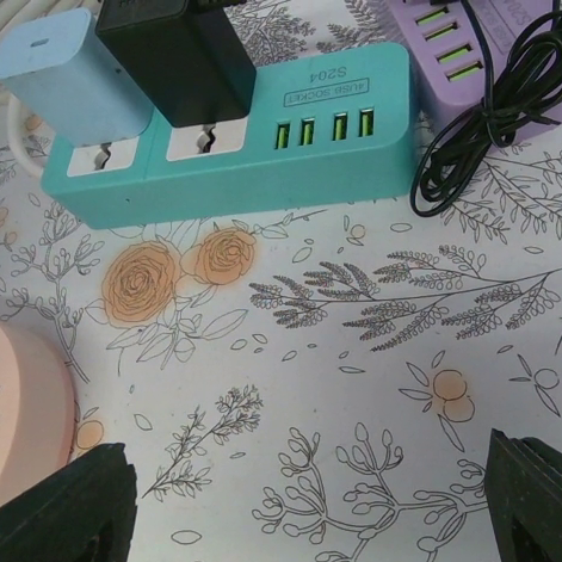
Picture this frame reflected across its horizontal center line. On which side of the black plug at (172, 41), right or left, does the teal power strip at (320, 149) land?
right
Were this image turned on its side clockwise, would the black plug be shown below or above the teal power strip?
above
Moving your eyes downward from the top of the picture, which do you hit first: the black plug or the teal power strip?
the black plug
